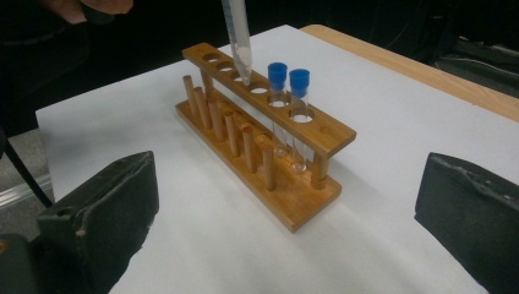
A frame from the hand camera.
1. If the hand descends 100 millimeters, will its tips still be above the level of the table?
Yep
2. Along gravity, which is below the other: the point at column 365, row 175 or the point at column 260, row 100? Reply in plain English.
The point at column 365, row 175 is lower.
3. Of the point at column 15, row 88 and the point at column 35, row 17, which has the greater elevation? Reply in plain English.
The point at column 35, row 17 is higher.
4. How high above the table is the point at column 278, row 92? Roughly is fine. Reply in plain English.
It's 100 millimeters up.
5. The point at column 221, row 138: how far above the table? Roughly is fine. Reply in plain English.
Its height is 20 millimeters.
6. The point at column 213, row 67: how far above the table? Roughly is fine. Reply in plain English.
It's 85 millimeters up.
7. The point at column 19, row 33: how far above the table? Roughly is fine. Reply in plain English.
Its height is 142 millimeters.
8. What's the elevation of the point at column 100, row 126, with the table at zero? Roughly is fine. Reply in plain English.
Its height is 0 millimeters.
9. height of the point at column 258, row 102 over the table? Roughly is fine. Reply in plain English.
It's 85 millimeters up.
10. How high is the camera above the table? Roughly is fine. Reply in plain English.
The camera is at 230 millimeters.
